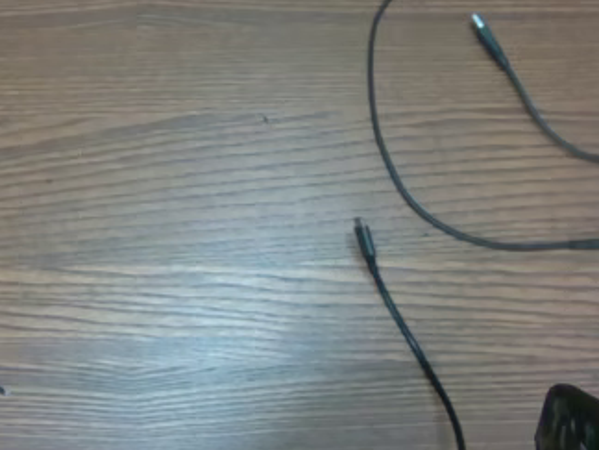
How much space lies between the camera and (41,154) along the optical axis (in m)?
0.458

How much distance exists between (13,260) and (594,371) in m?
0.431

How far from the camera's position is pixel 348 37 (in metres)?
0.494

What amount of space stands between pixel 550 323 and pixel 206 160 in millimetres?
281

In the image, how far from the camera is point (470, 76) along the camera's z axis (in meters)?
0.492

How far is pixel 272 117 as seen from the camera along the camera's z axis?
476 millimetres

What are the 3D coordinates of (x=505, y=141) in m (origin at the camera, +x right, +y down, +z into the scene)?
(0.161, -0.066, 0.482)

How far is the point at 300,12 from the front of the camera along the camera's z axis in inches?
19.58

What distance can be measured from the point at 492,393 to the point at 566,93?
9.57 inches

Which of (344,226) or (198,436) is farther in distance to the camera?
(344,226)

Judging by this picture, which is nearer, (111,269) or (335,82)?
(111,269)

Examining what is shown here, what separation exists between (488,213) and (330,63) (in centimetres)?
17.2

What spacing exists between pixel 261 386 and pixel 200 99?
0.741 ft

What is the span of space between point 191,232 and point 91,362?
0.118 m

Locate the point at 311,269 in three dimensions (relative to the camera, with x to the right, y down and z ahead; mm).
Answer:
(8, 32, 451)

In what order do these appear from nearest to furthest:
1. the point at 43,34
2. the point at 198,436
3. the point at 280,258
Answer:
the point at 198,436 < the point at 280,258 < the point at 43,34

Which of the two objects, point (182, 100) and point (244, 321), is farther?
point (182, 100)

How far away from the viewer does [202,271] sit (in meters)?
0.446

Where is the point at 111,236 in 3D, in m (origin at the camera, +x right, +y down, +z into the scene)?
(-0.143, 0.008, 0.448)

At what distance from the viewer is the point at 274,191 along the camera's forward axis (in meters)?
0.462

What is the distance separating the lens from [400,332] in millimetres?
445

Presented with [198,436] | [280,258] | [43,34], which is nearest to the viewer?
[198,436]

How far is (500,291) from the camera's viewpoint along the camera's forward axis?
0.456 metres
